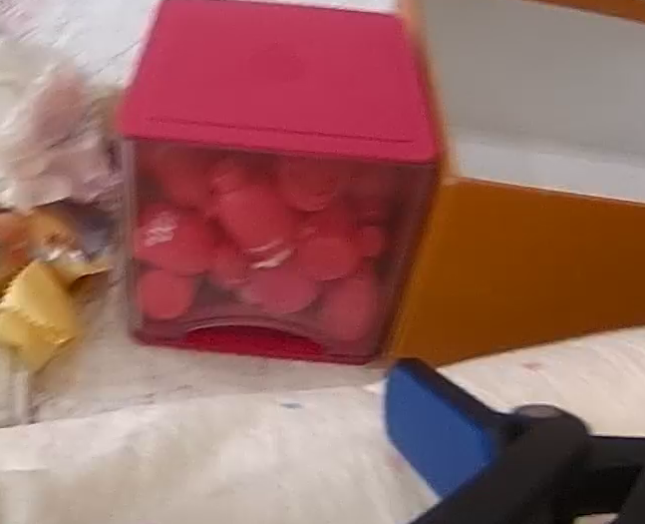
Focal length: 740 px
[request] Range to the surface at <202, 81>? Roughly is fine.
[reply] 281 millimeters.
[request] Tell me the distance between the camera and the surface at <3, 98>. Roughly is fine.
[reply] 278 millimeters.
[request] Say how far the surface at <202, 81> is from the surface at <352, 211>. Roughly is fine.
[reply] 76 millimeters.
